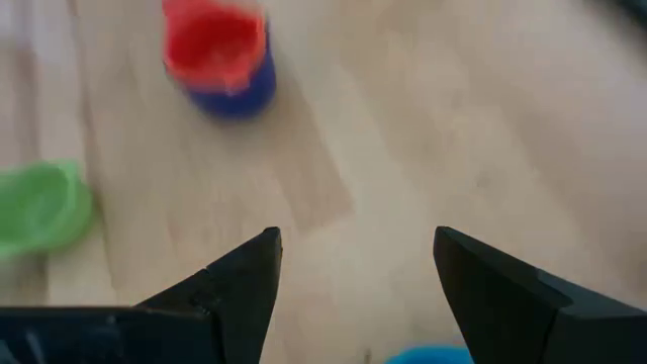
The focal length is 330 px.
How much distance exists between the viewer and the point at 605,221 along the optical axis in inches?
9.00

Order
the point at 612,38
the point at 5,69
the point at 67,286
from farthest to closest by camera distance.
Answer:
the point at 5,69 → the point at 612,38 → the point at 67,286

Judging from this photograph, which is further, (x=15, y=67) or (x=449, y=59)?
(x=15, y=67)

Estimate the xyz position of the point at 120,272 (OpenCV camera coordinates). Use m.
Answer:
(-0.151, 0.065, 0.240)

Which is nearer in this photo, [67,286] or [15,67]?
[67,286]

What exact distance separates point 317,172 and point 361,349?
0.427 feet

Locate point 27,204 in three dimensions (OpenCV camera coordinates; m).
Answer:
(-0.234, 0.016, 0.255)

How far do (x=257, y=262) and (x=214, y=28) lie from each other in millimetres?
238

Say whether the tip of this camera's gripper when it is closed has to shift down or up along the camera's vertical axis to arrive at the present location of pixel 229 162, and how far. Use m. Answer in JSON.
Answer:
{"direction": "up", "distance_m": 0.037}

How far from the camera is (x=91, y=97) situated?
312 mm

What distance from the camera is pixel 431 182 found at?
25.1 centimetres

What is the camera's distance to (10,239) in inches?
9.28

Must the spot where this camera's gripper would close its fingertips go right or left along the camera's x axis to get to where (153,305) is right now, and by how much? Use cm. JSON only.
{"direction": "left", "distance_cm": 4.1}

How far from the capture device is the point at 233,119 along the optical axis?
0.936ft

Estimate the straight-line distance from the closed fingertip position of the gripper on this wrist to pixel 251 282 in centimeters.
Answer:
4.4

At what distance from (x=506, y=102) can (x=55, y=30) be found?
0.469m

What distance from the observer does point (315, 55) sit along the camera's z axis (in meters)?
0.312

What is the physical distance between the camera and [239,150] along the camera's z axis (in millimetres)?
275

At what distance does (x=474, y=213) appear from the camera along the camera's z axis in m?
0.238

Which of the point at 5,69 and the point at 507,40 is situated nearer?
the point at 507,40

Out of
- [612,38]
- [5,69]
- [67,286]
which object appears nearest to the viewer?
[67,286]

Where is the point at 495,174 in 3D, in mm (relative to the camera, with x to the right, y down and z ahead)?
(131, -8, 249)

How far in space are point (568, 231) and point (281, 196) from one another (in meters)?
0.209

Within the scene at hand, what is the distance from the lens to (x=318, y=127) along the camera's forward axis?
0.913ft

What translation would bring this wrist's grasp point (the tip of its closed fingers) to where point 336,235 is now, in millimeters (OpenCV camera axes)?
(-2, 19, 130)

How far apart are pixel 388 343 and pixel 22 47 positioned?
18.32 inches

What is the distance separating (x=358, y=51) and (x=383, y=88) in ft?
0.167
